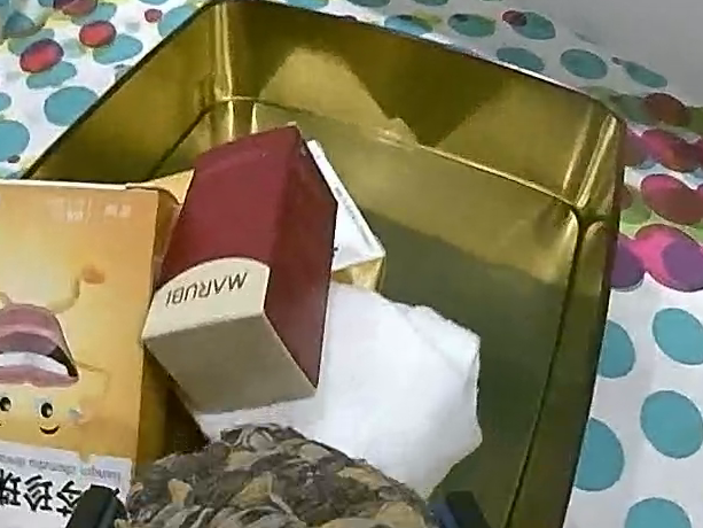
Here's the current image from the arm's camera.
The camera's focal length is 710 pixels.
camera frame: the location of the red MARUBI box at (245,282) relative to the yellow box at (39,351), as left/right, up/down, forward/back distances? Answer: right: 44 mm, up: 14 mm, back: 8 mm
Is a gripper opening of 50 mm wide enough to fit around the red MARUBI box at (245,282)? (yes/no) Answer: yes
